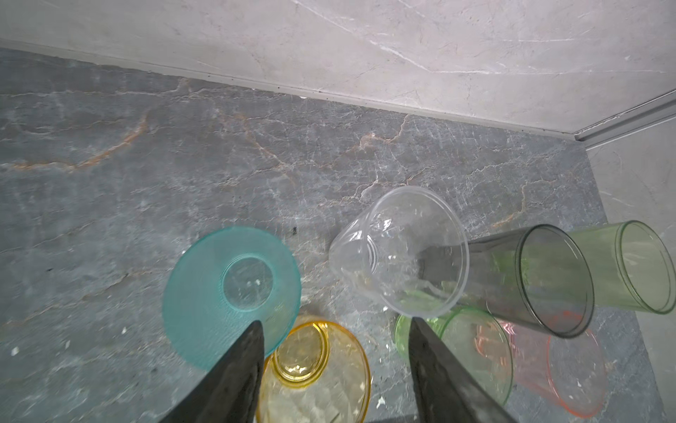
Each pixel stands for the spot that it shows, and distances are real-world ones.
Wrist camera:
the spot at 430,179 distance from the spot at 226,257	30 cm
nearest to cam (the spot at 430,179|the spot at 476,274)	The spot at 476,274
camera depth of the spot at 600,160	50 cm
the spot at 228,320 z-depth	14 cm
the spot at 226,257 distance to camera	15 cm
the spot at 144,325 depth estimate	22 cm
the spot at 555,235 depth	21 cm
